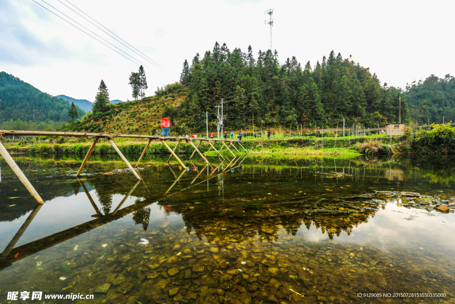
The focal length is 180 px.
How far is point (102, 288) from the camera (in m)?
2.182
